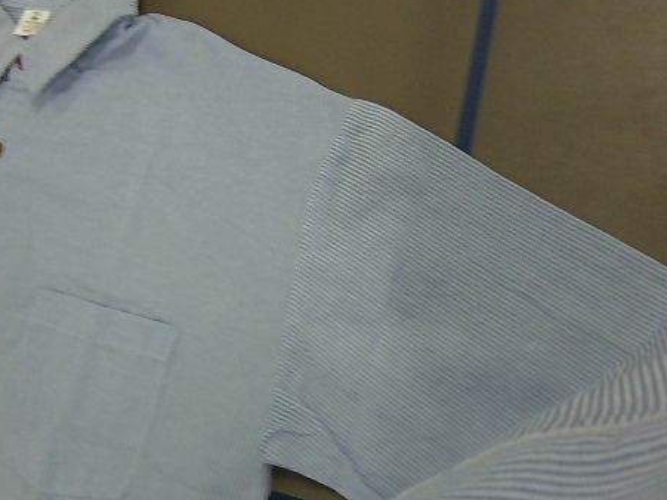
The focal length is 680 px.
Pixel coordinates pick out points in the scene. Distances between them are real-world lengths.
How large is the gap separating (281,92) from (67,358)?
0.723 ft

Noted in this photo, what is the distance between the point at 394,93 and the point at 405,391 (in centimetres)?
17.9

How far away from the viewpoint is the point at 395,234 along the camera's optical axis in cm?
40.0

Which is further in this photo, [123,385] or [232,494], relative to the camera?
[123,385]

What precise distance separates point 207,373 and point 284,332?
51mm

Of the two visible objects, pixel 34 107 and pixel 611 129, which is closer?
pixel 611 129

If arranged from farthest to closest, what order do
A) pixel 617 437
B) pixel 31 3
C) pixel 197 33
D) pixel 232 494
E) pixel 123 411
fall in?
pixel 31 3 → pixel 197 33 → pixel 123 411 → pixel 232 494 → pixel 617 437

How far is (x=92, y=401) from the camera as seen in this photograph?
420 millimetres

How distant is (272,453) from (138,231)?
0.17 meters

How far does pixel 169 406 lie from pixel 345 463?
0.11 metres

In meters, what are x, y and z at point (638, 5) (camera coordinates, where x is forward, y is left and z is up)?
(0.397, -0.173, 0.140)

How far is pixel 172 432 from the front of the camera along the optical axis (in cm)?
39.9

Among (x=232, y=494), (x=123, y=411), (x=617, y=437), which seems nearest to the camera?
(x=617, y=437)

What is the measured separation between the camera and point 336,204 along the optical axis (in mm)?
415

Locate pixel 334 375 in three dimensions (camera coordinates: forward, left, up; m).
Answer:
(0.390, -0.001, -0.071)

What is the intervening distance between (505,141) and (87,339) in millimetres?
284

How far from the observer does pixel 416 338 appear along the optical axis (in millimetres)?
385

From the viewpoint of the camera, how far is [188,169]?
44.4cm

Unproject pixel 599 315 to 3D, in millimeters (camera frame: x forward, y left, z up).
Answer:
(362, -137, -34)

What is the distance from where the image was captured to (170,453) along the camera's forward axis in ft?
1.30

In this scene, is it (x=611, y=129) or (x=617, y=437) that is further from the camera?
(x=611, y=129)

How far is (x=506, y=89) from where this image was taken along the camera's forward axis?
406 millimetres

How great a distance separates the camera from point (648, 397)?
0.726 feet
